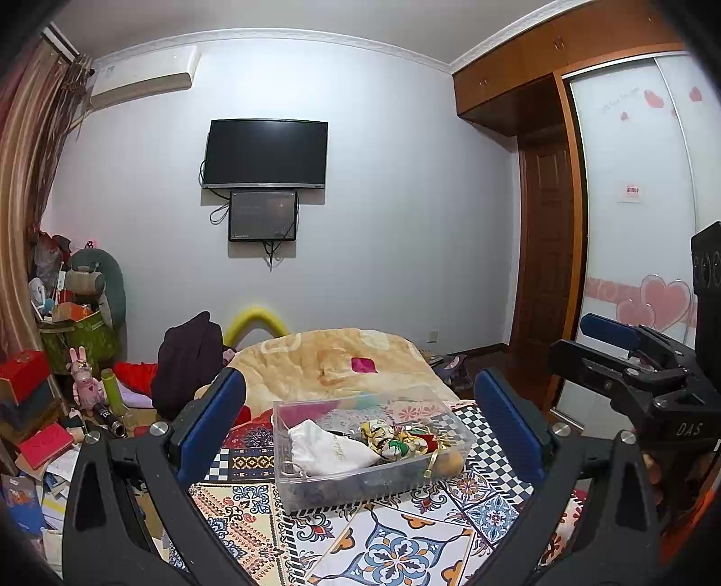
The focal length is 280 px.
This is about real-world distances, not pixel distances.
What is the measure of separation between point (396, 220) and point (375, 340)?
105.2cm

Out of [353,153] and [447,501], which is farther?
[353,153]

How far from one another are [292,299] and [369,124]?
1.285 m

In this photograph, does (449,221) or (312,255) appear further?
(449,221)

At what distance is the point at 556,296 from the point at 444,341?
1.017m

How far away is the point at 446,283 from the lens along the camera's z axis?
2079 mm

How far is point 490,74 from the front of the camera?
4.585 ft

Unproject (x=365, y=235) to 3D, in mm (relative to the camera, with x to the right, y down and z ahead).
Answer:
(28, -362, 1784)

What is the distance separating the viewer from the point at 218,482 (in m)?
0.284

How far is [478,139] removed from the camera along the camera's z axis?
6.486ft

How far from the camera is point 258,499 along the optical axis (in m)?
0.272

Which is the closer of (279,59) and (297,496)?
(297,496)

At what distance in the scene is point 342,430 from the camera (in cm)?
42.1

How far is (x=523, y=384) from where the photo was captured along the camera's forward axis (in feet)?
6.027

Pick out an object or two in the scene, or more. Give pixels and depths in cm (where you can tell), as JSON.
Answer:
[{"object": "colourful scrunchie", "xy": [390, 439], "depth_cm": 30.5}, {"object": "beige blanket", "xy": [333, 360], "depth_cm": 92.0}, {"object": "dark garment", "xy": [189, 355], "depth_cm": 80.5}, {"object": "TV", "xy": [266, 153], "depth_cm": 141.3}, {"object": "patterned bedspread", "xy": [397, 550]}, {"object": "white pouch", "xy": [328, 449], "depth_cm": 30.9}]

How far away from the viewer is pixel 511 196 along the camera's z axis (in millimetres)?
2198

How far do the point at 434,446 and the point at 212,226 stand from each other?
1610mm

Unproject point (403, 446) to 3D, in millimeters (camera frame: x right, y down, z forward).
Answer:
(50, 184, 288)
